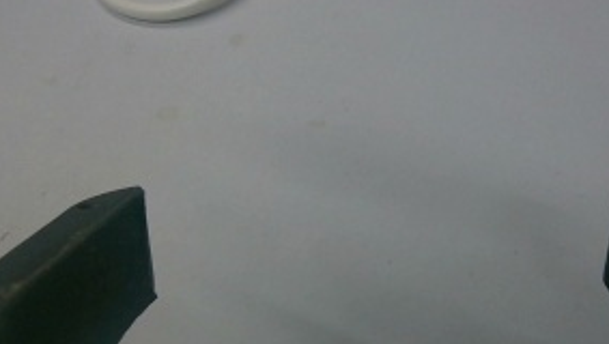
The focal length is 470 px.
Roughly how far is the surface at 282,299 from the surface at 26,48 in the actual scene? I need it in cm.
17.3
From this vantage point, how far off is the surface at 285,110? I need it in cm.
17.3
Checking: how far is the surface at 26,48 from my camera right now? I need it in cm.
21.9
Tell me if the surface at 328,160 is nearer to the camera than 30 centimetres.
Yes
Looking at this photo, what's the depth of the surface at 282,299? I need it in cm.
13.7
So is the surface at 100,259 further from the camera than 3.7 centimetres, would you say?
Yes
